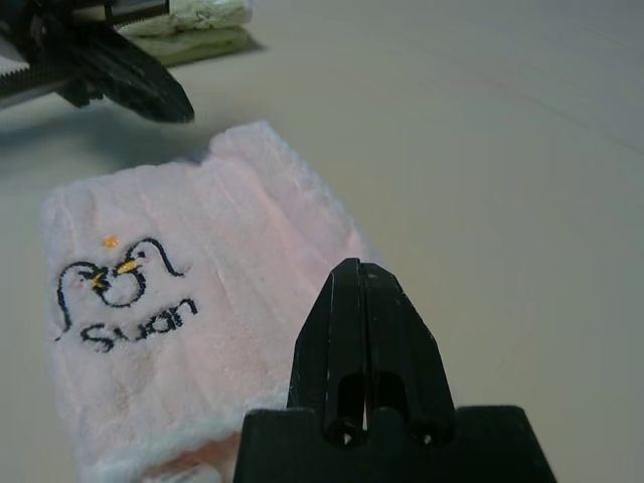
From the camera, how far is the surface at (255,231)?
Somewhere near 179 mm.
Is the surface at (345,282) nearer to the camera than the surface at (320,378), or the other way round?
The surface at (320,378) is the nearer one.
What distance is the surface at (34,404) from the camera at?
Approximately 157 mm.
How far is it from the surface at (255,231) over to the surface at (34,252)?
Approximately 132 mm.
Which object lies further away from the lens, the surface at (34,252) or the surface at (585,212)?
The surface at (585,212).
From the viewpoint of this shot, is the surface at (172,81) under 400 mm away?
Yes.
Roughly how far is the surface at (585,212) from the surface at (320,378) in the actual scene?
~262 mm
